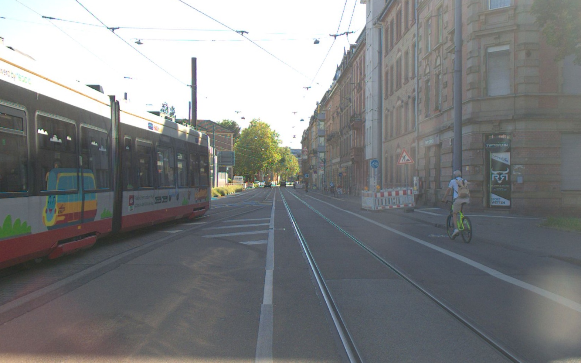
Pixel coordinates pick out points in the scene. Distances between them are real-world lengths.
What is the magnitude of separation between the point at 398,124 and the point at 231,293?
120 feet

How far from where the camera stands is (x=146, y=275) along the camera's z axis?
958cm

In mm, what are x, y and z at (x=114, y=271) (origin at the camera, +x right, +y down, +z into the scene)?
(-2894, 1420, 9934)

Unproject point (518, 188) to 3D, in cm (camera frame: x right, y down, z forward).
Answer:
(946, 28, 2449)

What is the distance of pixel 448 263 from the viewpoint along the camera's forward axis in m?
11.3

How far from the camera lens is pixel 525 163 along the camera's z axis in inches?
977

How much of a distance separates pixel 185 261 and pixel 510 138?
18.5 metres

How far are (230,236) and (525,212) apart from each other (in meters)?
14.3

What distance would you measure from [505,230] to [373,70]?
3458 centimetres

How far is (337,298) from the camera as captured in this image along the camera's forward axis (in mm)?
7904

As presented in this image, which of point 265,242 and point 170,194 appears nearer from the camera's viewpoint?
point 265,242

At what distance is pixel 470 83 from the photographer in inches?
1045

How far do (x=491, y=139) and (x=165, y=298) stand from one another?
2114cm

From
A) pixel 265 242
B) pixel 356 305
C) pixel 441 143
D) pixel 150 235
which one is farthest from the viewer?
pixel 441 143

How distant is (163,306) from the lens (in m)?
7.32

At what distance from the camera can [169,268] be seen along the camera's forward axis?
33.7ft

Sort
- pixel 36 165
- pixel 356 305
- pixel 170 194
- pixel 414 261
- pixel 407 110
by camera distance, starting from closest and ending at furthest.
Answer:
pixel 356 305 → pixel 36 165 → pixel 414 261 → pixel 170 194 → pixel 407 110

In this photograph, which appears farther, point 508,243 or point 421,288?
point 508,243

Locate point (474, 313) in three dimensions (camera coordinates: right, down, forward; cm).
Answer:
(218, 149, 700)

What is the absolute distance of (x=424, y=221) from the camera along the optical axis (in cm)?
2358

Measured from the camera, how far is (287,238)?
621 inches

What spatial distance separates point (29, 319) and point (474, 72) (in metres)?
23.5

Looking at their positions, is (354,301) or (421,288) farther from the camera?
(421,288)
